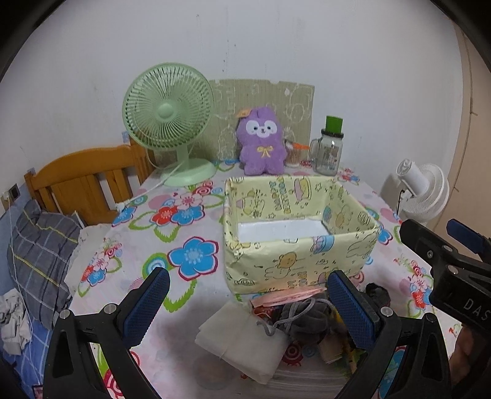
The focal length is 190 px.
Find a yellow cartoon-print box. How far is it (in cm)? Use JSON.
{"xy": [263, 266], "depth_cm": 18.6}
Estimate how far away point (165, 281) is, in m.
0.10
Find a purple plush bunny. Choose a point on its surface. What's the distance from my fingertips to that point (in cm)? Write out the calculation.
Where the fingertips would meet: at (247, 263), depth ≈ 13.1 cm
Purple plush bunny: at (260, 132), depth ≈ 49.7 cm
Ahead = object depth - fingertip depth = 49.7 - 13.1 = 36.6 cm
Right of the fingertips ≈ 3.6 cm
Down from the fingertips ≈ -26.7 cm
Total distance = √(ahead² + right² + down²) = √(36.6² + 3.6² + (-26.7)²) = 45.4 cm
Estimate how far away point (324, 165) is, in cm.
53.1
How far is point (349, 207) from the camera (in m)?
0.26
